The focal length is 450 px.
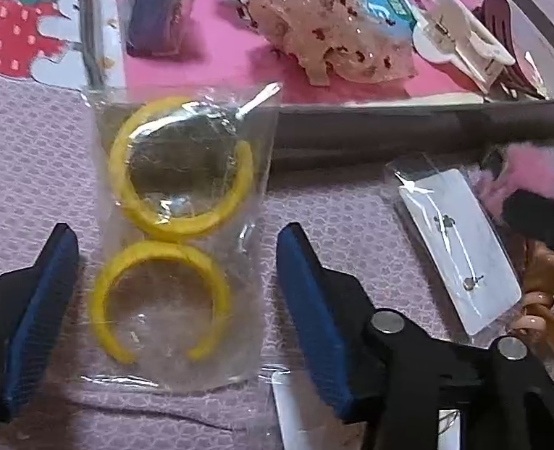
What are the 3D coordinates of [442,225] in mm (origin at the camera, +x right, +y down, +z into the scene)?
(65, 3, 166)

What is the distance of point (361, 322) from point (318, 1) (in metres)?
0.153

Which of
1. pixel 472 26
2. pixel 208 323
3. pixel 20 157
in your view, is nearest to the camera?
pixel 208 323

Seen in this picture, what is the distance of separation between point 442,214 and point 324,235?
0.165 ft

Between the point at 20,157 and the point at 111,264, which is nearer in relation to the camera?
the point at 111,264

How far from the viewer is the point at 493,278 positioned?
0.165 metres

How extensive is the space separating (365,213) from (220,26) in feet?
0.370

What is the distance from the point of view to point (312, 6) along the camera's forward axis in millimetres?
177

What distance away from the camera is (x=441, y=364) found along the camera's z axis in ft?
0.251

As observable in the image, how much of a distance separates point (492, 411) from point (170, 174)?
0.282 ft

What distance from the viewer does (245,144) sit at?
0.355 feet

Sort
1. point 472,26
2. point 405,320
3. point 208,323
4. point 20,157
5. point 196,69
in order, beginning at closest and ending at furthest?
point 405,320, point 208,323, point 20,157, point 196,69, point 472,26

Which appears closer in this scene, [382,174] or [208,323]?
[208,323]

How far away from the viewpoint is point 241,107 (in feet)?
0.357

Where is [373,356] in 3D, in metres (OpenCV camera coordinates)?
(0.019, 0.025, 0.080)

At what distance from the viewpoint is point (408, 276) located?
6.43 inches

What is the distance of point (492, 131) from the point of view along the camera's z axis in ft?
0.642

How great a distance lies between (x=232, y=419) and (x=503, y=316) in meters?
0.117

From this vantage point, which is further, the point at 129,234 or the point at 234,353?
the point at 234,353

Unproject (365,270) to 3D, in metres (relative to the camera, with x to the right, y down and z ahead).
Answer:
(0.032, 0.017, 0.159)

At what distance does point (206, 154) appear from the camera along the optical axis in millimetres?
105

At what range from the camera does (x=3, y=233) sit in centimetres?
12.1

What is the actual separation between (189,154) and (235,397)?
0.235 feet
